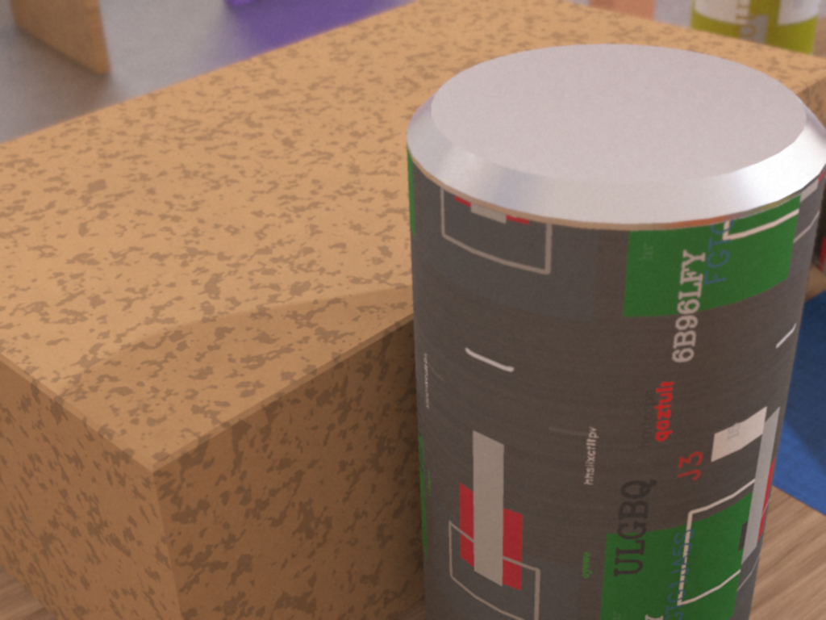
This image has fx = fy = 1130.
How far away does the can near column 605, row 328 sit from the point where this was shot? Depth: 16.2cm.
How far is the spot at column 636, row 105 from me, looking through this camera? Close to 17.8cm.
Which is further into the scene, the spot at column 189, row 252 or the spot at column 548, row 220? It would be the spot at column 189, row 252.
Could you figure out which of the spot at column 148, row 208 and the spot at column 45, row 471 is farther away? The spot at column 148, row 208 is deeper.
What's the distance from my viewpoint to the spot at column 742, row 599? Close to 20.7cm.
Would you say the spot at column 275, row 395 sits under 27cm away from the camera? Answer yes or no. Yes
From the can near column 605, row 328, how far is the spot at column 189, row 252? About 11.0cm, straight-line.
